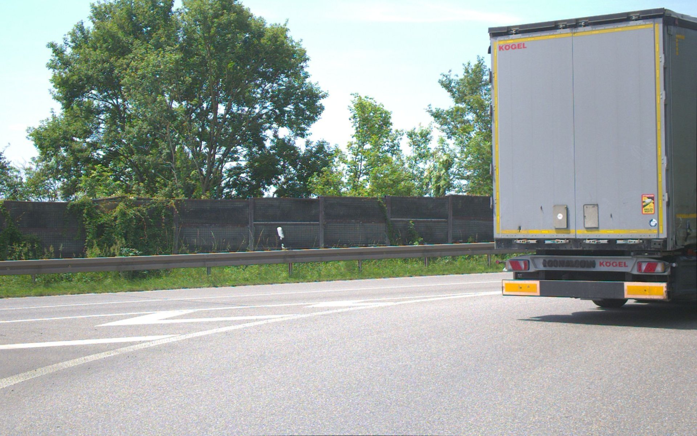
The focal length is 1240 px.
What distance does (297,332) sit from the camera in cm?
1565

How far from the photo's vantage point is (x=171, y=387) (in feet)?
34.8

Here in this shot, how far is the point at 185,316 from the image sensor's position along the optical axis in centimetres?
1847

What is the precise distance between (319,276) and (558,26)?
1457 cm

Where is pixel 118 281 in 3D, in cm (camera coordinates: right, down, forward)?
(-503, 149, 2746)

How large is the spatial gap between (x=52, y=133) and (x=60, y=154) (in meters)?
1.37

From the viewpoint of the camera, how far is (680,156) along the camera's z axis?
15201 mm

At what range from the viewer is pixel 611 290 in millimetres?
15642

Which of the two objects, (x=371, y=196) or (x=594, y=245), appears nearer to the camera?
(x=594, y=245)

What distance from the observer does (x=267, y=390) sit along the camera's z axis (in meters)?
10.4

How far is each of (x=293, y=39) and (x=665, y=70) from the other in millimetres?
27059

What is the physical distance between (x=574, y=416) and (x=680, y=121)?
23.2ft

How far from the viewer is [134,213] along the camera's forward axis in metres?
28.7

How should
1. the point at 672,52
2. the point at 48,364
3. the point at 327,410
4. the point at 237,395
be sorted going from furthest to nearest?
the point at 672,52 → the point at 48,364 → the point at 237,395 → the point at 327,410

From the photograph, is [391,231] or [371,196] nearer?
[391,231]

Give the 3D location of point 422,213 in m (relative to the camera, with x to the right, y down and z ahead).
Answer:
(2.03, 0.00, 33.26)

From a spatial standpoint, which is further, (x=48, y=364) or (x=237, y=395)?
(x=48, y=364)

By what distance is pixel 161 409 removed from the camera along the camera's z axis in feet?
30.7

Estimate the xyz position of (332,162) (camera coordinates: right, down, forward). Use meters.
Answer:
(-0.47, -1.71, 42.51)

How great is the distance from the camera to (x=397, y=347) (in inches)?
544

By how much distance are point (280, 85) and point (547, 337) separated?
28.4m

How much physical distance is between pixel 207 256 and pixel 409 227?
676cm

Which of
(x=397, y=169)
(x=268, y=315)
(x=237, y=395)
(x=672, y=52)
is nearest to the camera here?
(x=237, y=395)
